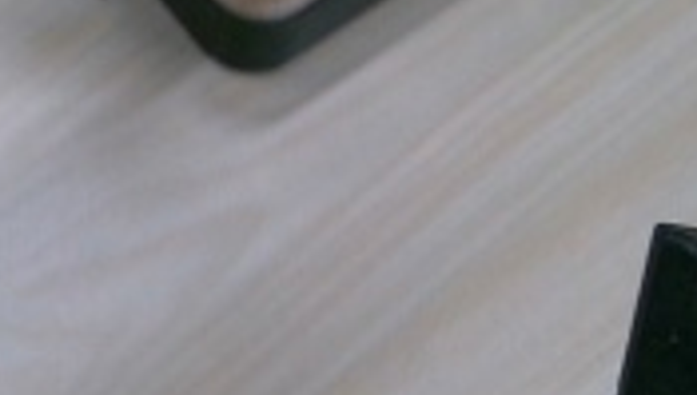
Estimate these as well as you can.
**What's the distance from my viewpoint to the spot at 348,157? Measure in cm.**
26.6 centimeters.

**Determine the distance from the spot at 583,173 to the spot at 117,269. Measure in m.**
0.141 meters.

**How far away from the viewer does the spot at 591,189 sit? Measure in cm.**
27.7 centimeters.

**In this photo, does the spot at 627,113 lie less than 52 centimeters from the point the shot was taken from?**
Yes.

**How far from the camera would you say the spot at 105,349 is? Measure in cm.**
22.9 centimeters.

